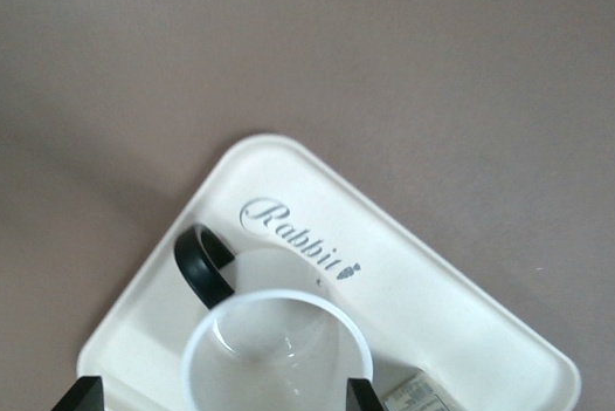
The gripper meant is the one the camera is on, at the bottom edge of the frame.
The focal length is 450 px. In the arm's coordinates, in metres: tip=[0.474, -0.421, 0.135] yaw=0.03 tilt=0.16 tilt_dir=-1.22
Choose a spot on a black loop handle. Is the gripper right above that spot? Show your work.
Black loop handle: at (200, 253)
Spot straight below the gripper: (226, 280)
Offset right in the image ≈ -0.012 m
Offset up in the image ≈ 0.038 m
Image right, in the arm's axes = (cos(yaw), sin(yaw)) = (cos(0.03), sin(0.03)) = (1.000, 0.030)
Image up, in the arm's axes = (-sin(yaw), cos(yaw)) = (-0.030, 1.000)
Move = offset right × image right + offset up × image up = -0.012 × (1.000, 0.030) + 0.038 × (-0.030, 1.000) = (-0.013, 0.038) m
Target = tip + move = (0.474, -0.421) + (-0.013, 0.038) = (0.461, -0.383) m
Distance to move = √((-0.013)² + 0.038²) = 0.040 m
Lined up (within 0.02 m)? 0.040 ≥ 0.02, so no
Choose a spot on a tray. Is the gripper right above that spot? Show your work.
Tray: at (427, 320)
Spot straight below the gripper: (226, 280)
Offset right in the image ≈ 0.136 m
Offset up in the image ≈ -0.033 m
Image right, in the arm's axes = (cos(yaw), sin(yaw)) = (cos(0.03), sin(0.03)) = (1.000, 0.030)
Image up, in the arm's axes = (-sin(yaw), cos(yaw)) = (-0.030, 1.000)
Move = offset right × image right + offset up × image up = 0.136 × (1.000, 0.030) + (-0.033) × (-0.030, 1.000) = (0.137, -0.029) m
Target = tip + move = (0.474, -0.421) + (0.137, -0.029) = (0.611, -0.450) m
Distance to move = √(0.137² + (-0.029)²) = 0.140 m
Lined up (within 0.02 m)? 0.140 ≥ 0.02, so no
